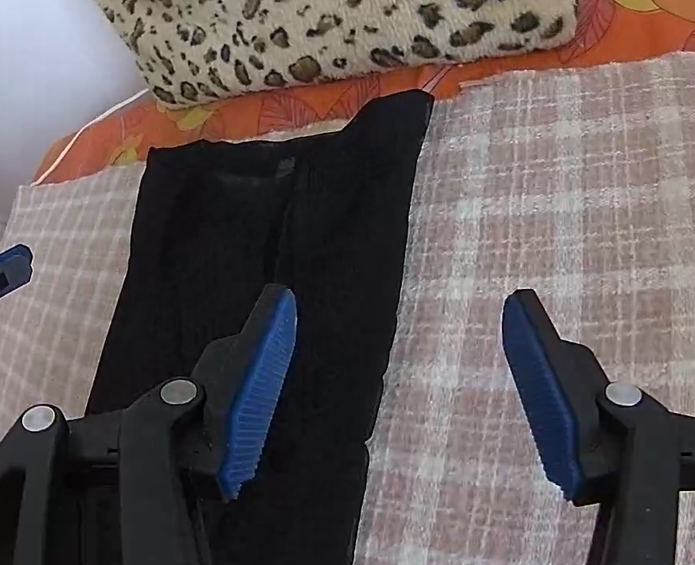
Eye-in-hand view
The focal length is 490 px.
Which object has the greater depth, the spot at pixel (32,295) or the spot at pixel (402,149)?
the spot at pixel (32,295)
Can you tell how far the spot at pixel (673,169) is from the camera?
17.2 cm
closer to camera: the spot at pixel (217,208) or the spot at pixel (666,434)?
the spot at pixel (666,434)
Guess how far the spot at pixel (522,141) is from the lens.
21.6 cm
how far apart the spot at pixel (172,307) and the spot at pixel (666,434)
26.5 cm
